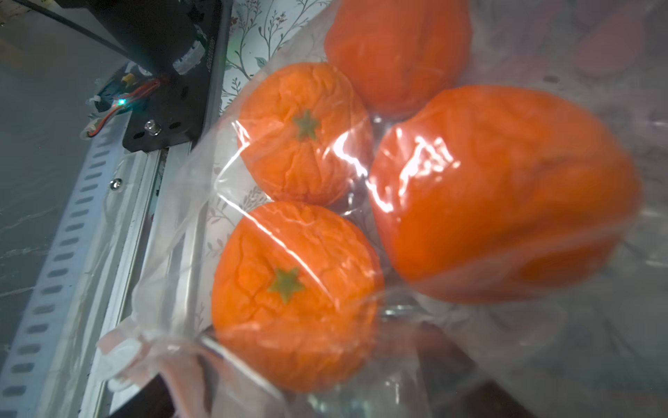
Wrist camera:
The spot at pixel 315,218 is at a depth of 10 centimetres.
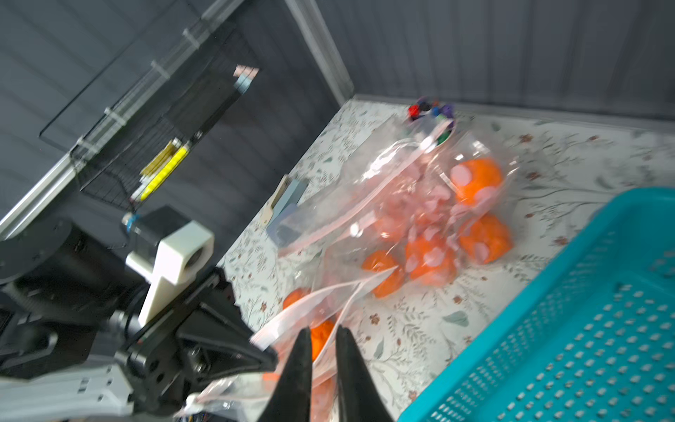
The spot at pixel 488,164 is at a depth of 31 centimetres.
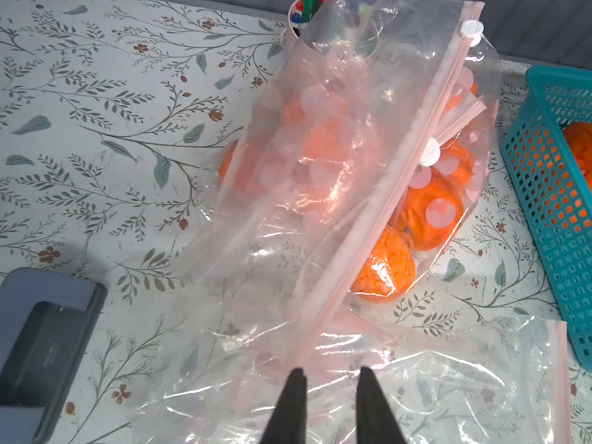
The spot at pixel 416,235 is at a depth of 27 centimetres.
